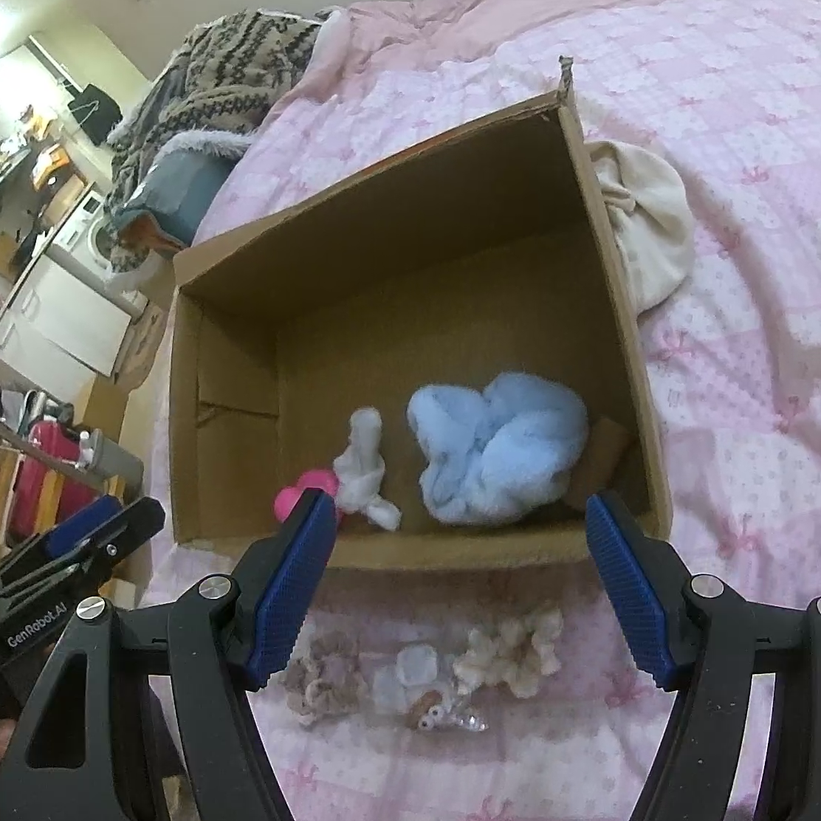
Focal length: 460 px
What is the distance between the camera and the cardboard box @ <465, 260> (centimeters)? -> Depth: 29.6 cm.
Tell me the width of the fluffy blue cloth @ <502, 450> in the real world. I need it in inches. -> About 3.1 in, judging by the image.
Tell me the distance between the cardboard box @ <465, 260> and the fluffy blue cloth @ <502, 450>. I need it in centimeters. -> Close to 14.7 cm.
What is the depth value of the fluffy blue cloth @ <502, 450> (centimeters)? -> I'd estimate 20.2 cm.
